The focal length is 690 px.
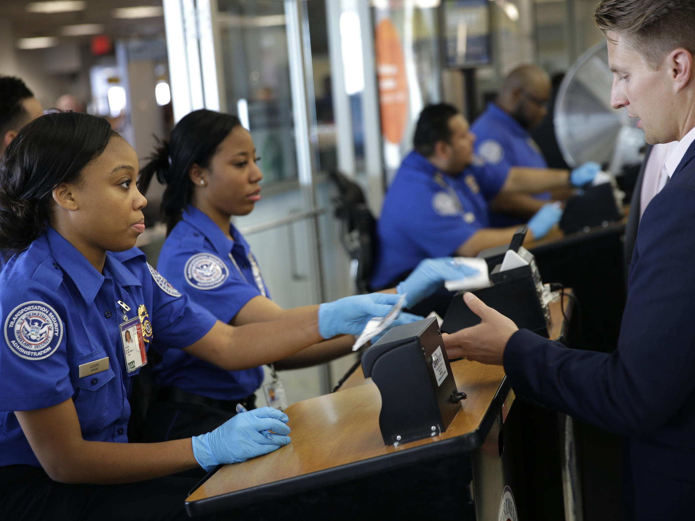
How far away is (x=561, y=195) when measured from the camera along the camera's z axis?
4.45 meters

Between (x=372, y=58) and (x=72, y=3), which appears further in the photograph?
(x=72, y=3)

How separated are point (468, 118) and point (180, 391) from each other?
4.97m

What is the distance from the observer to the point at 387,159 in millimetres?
4868

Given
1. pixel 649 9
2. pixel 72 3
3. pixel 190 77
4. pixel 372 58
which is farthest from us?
pixel 72 3

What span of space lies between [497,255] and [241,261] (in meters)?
0.86

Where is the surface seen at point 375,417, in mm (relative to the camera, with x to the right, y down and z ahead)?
(55, 304, 1327)

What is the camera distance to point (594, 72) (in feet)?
12.4

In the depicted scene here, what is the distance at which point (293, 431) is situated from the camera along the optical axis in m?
1.36

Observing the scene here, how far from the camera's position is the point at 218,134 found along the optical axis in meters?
2.18

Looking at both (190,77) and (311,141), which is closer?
(190,77)

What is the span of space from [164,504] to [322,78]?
3208 millimetres

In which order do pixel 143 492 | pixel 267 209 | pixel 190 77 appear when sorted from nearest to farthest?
pixel 143 492 → pixel 190 77 → pixel 267 209

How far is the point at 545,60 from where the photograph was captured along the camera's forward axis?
7.99 m

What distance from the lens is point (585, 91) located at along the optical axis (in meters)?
3.84

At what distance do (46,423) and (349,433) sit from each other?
575 mm

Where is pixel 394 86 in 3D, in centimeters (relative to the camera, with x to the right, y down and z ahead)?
(34, -125, 494)

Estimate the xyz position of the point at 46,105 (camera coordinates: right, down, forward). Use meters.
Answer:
(-1.32, -0.68, 2.98)

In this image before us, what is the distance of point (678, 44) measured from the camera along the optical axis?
116 cm

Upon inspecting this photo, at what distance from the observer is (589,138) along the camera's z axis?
13.3 feet

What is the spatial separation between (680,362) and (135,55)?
3412 millimetres

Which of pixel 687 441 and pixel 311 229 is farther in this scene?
pixel 311 229

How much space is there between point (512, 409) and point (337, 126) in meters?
2.94
